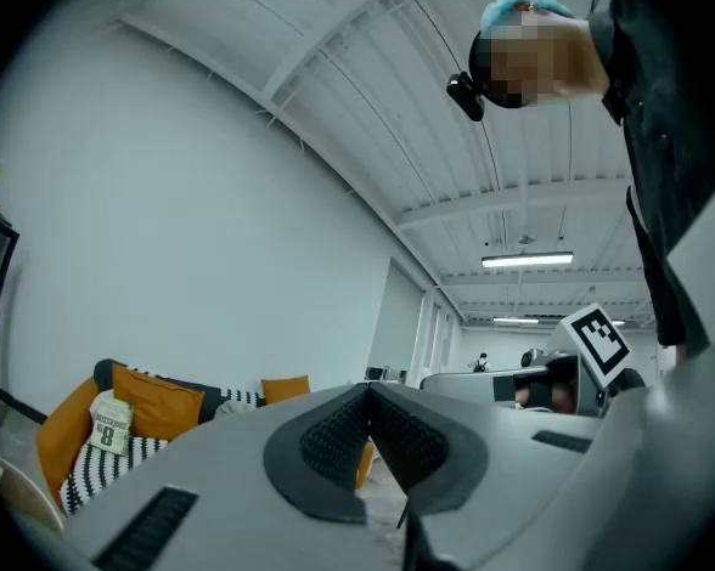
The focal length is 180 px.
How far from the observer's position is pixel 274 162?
1.30m

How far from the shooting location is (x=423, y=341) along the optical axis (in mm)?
3248

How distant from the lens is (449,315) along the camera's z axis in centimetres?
424.3

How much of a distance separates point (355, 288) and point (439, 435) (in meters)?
1.88

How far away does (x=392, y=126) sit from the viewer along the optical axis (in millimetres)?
1285

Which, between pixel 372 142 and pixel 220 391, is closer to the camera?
pixel 220 391

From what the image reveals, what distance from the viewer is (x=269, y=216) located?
129.1 cm

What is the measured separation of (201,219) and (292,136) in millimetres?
1135

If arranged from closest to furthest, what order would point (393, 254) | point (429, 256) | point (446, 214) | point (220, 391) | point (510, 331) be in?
point (220, 391), point (446, 214), point (393, 254), point (429, 256), point (510, 331)

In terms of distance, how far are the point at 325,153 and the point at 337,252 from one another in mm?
930

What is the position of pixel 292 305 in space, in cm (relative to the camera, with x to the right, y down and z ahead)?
(-50.9, 15.5, 140.0)

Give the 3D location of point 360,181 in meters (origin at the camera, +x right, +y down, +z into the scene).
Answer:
(0.023, -1.070, 1.761)

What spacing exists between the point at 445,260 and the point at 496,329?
2829 mm

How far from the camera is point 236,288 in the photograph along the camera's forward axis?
1105 millimetres

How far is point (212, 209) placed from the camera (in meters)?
0.99

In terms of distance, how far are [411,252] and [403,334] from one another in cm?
136.9

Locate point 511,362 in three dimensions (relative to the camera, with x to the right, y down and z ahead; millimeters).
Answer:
(3949, 1978, 3644)

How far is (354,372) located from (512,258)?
2.34 metres

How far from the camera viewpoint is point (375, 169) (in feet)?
5.77

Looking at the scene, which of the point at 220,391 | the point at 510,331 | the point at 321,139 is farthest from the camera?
the point at 510,331

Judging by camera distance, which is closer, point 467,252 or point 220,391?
point 220,391

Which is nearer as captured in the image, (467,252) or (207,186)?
(207,186)

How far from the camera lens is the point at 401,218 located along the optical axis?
87.22 inches
